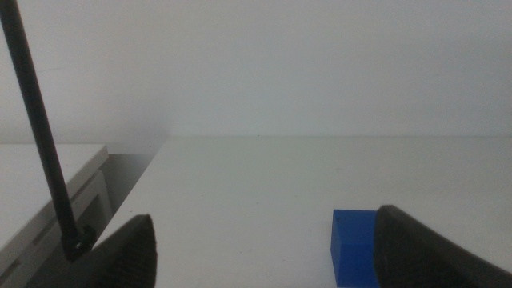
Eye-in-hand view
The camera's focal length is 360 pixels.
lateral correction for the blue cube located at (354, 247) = right
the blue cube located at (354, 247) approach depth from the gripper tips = 15 centimetres
